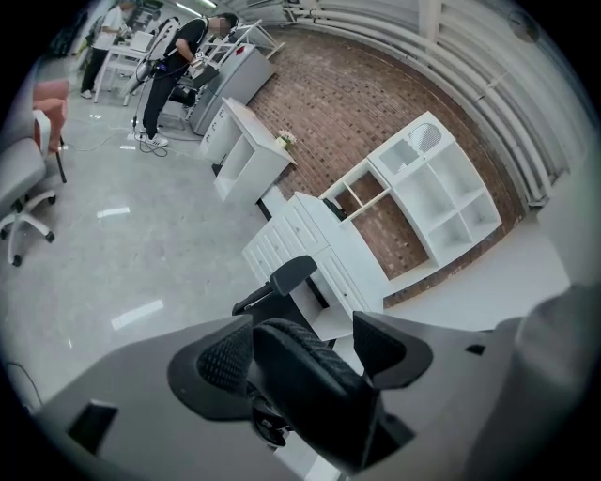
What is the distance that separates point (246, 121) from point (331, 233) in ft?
4.561

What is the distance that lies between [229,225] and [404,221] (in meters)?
1.607

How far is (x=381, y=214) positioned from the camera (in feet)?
3.927

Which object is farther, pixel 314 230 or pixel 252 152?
pixel 252 152

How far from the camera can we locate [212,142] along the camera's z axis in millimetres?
1343

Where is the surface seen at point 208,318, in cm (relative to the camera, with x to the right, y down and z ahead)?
(-58.1, 47.6, 73.0)

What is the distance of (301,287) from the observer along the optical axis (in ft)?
5.109

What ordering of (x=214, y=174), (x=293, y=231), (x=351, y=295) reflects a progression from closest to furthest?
(x=351, y=295), (x=293, y=231), (x=214, y=174)

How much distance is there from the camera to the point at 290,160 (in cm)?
135.1

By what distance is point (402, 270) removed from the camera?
1181mm

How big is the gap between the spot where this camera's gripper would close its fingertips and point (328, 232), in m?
0.799

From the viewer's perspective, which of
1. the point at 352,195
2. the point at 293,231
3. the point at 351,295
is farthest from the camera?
the point at 352,195

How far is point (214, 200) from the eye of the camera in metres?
1.269

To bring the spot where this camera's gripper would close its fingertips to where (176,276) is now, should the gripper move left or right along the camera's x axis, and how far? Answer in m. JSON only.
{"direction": "left", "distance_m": 0.806}

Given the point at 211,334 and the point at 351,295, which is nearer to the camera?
the point at 211,334

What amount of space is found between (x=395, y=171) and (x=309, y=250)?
836 mm

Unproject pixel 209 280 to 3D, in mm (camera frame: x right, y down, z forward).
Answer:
(-642, 263, 872)

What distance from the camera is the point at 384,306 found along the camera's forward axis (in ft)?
4.297

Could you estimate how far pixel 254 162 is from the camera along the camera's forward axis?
3.689 feet

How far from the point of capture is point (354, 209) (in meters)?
1.284

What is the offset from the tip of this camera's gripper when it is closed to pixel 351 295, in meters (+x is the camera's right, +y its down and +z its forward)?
(0.283, 0.259, 0.679)

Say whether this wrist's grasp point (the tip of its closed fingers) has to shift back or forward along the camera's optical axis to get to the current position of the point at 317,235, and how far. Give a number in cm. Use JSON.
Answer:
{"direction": "forward", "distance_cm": 72.6}

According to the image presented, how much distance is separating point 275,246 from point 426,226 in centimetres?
111.4

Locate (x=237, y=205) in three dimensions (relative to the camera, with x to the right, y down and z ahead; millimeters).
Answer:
(-726, -417, 1477)

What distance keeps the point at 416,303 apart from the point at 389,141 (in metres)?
1.379

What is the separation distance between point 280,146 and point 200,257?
136.2cm

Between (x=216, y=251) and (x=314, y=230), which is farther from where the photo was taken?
(x=216, y=251)
